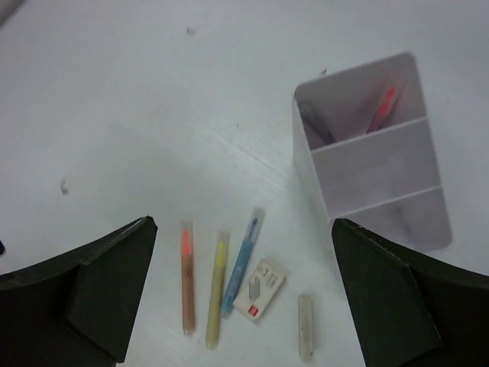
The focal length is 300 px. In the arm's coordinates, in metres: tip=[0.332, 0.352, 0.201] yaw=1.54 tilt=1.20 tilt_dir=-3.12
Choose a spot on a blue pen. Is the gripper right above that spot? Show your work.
Blue pen: at (258, 213)
Going straight down, the gripper lands at: (269, 259)
Offset right in the image: about -0.012 m
Offset up in the image: about 0.051 m
Image right, in the arm's axes = (cos(yaw), sin(yaw)) = (cos(1.54), sin(1.54)) = (0.031, 1.000)
Image up, in the arm's axes = (-sin(yaw), cos(yaw)) = (-1.000, 0.031)
Move = offset right * image right + offset up * image up = -0.012 * (0.031, 1.000) + 0.051 * (-1.000, 0.031) = (-0.051, -0.010) m
New position = tip + move = (0.332, 0.352) + (-0.051, -0.010) = (0.281, 0.342) m
Length of the move = sqrt((-0.051)^2 + (-0.010)^2) = 0.052 m
Lined up (within 0.02 m)? 0.052 >= 0.02, so no
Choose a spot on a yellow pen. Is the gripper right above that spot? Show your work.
Yellow pen: at (223, 236)
Going straight down, the gripper lands at: (269, 259)
Offset right in the image: about -0.052 m
Offset up in the image: about 0.026 m
Image right, in the arm's axes = (cos(yaw), sin(yaw)) = (cos(1.54), sin(1.54)) = (0.031, 1.000)
Image up, in the arm's axes = (-sin(yaw), cos(yaw)) = (-1.000, 0.031)
Move = offset right * image right + offset up * image up = -0.052 * (0.031, 1.000) + 0.026 * (-1.000, 0.031) = (-0.028, -0.051) m
New position = tip + move = (0.332, 0.352) + (-0.028, -0.051) = (0.304, 0.301) m
Length of the move = sqrt((-0.028)^2 + (-0.051)^2) = 0.058 m
Lined up (within 0.02 m)? 0.058 >= 0.02, so no
